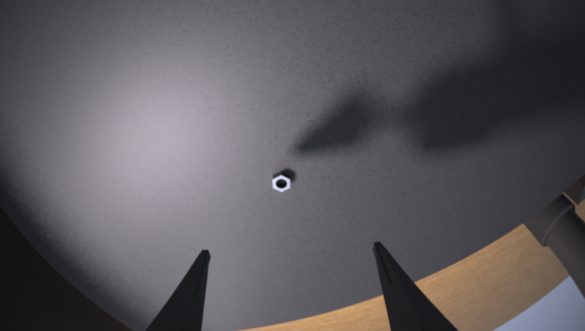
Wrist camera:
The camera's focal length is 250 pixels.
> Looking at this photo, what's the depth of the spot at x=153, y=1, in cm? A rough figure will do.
The camera is 12 centimetres from the spot at x=153, y=1.
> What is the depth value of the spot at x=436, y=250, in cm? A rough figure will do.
It's about 25 centimetres away.
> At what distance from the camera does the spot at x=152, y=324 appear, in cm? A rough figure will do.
Somewhere near 7 centimetres.
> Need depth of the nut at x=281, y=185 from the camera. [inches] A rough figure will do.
Estimated at 8 inches.
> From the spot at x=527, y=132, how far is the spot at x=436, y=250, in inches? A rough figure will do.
Approximately 7 inches.
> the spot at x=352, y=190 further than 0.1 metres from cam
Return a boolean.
true
